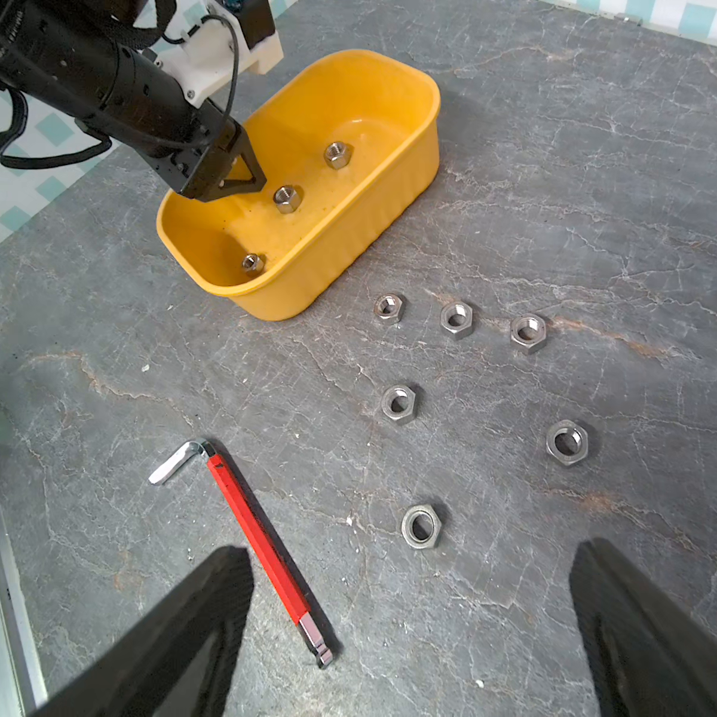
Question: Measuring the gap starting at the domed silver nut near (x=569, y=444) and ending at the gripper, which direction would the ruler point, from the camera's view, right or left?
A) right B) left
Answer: B

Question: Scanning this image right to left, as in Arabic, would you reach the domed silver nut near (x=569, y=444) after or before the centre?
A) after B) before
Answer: B

